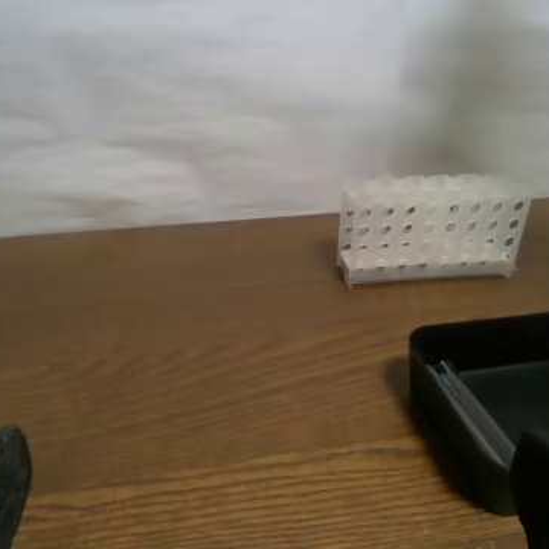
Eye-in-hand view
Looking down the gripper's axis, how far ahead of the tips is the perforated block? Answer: roughly 388mm
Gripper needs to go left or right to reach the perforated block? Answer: right
